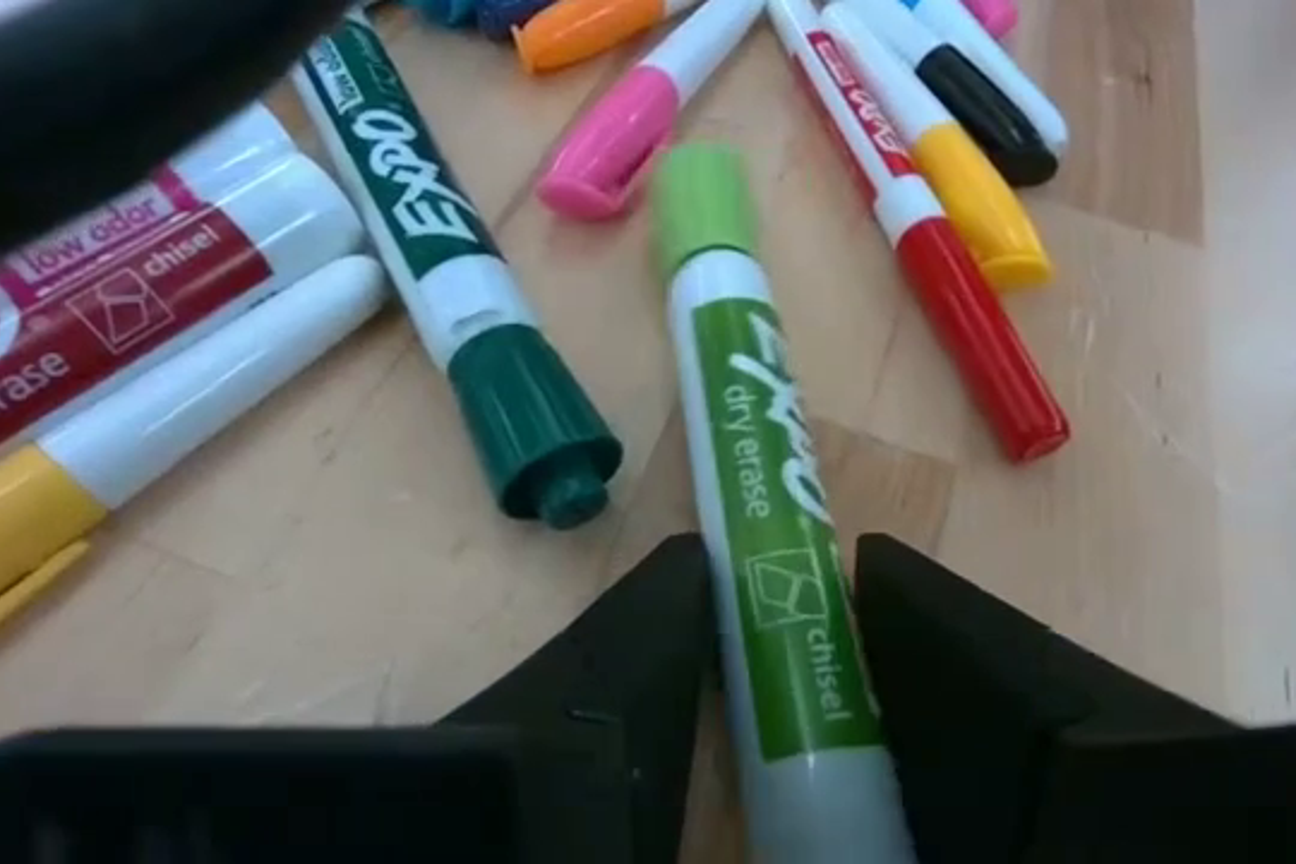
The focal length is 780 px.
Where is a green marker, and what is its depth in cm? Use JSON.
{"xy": [814, 764], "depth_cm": 7.7}
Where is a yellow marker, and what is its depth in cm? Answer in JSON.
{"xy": [980, 202], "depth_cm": 13.2}
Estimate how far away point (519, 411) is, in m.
0.093
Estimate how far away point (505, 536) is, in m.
0.100
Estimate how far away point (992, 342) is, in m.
0.118
